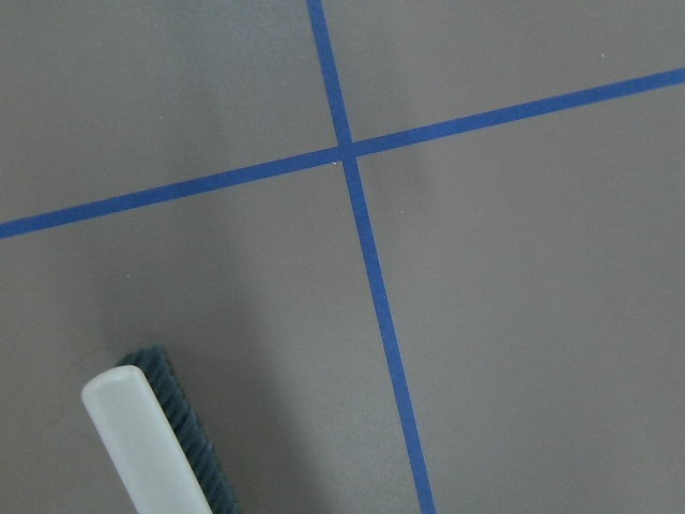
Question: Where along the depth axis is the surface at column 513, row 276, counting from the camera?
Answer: Approximately 34.2 cm

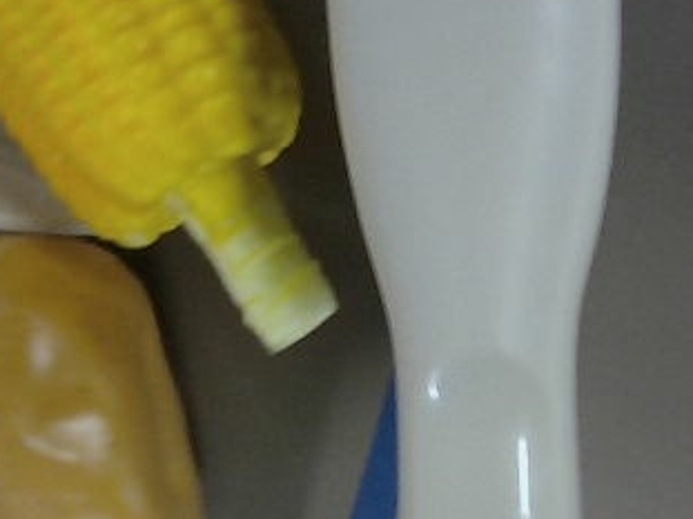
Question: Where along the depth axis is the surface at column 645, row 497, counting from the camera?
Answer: Approximately 22.5 cm

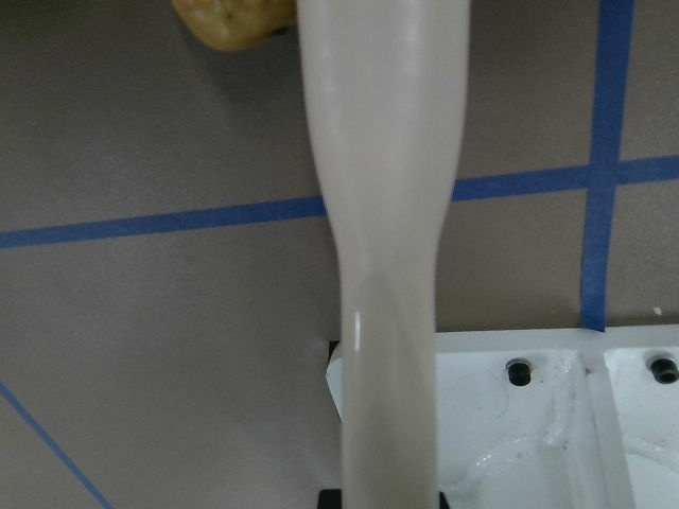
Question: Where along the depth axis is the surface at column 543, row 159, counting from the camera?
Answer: Approximately 18.7 cm

